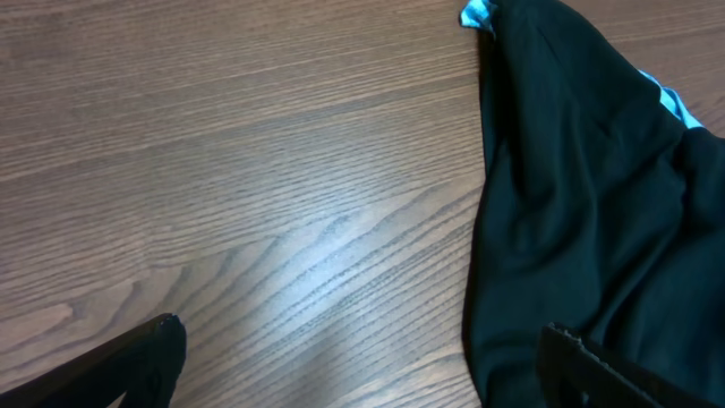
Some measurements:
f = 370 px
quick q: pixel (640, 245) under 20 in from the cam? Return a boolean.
true
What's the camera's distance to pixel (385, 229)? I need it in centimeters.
It's 29.0 cm away.
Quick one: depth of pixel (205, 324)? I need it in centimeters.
That's 24.0 cm.
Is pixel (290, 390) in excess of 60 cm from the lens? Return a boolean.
false
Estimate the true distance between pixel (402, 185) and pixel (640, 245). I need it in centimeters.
Close to 22.6 cm.
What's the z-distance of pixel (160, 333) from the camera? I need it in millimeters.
Estimated at 85 mm.
